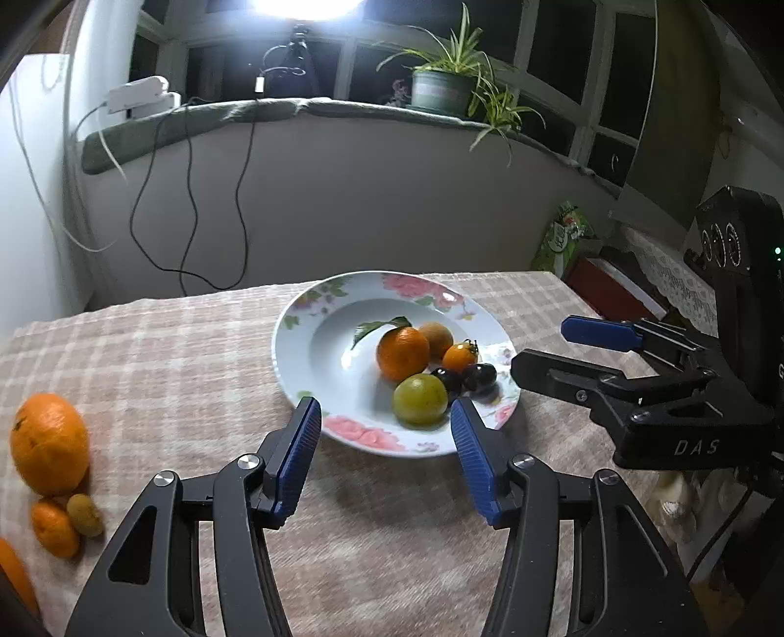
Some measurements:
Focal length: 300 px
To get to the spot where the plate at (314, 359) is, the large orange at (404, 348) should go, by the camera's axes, 2.4 in left, 0.3 in down and 0.3 in forward.
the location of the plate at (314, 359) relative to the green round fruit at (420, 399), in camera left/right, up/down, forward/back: 2.7 in left, 0.8 in up and 1.2 in forward
